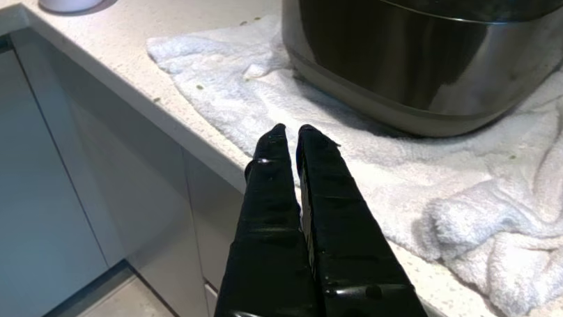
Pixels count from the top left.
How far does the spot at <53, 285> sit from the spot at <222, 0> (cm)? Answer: About 76.1cm.
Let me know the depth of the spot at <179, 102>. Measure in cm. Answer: About 49.4cm.
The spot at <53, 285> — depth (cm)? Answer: About 100.2cm.
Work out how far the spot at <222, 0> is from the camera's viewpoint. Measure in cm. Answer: About 66.9cm.
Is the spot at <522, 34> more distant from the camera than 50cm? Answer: No.
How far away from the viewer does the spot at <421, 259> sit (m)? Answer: About 0.326m.
